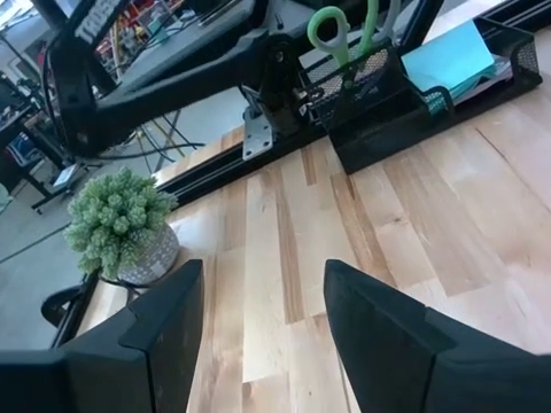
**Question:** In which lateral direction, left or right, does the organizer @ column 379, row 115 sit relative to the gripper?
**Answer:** right

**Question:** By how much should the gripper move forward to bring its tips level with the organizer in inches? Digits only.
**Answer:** 13.9

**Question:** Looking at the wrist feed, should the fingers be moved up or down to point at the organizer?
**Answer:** up

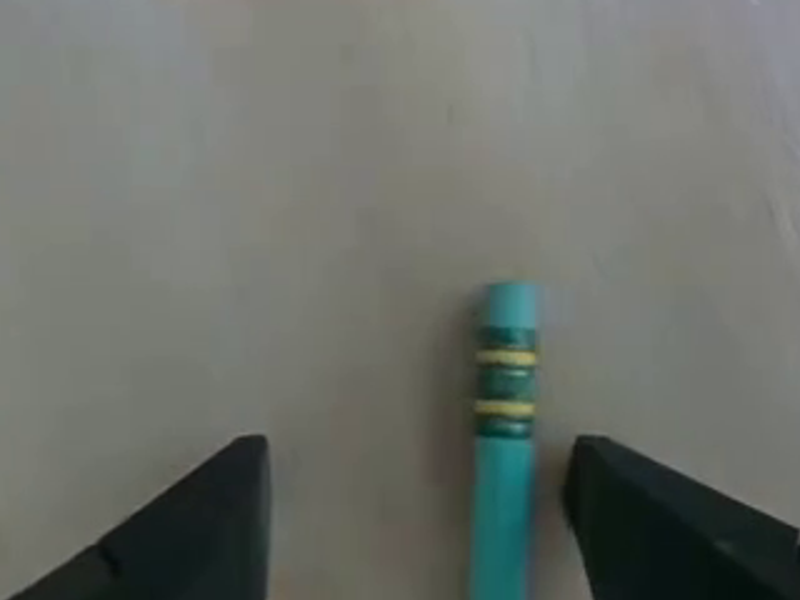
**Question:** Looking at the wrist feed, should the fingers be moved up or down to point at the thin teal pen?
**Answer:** up

